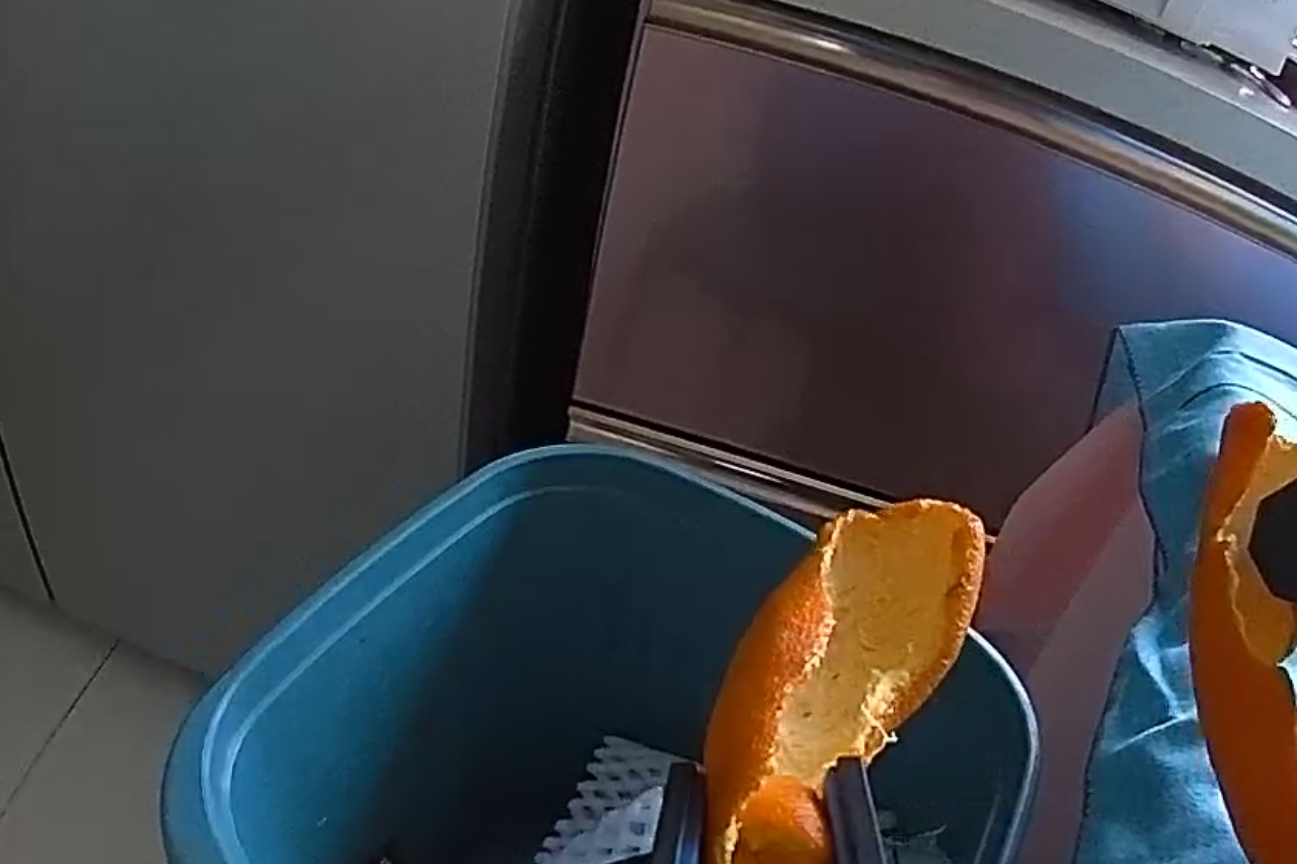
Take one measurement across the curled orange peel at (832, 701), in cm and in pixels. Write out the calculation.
True span ≈ 2.5 cm
Edges: (736, 647), (892, 735)
Span in pixels = √((892 − 736)² + (735 − 647)²) = 179 px
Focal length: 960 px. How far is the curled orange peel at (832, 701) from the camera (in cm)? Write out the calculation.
Depth = focal length × true span / span in pixels = 960 × 2.5 / 179 = 13.4 cm
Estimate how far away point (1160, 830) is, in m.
0.191
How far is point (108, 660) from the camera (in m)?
0.914
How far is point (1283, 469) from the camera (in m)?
0.127
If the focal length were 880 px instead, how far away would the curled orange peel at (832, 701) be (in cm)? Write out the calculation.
Depth = focal length × true span / span in pixels = 880 × 2.5 / 179 = 12.3 cm
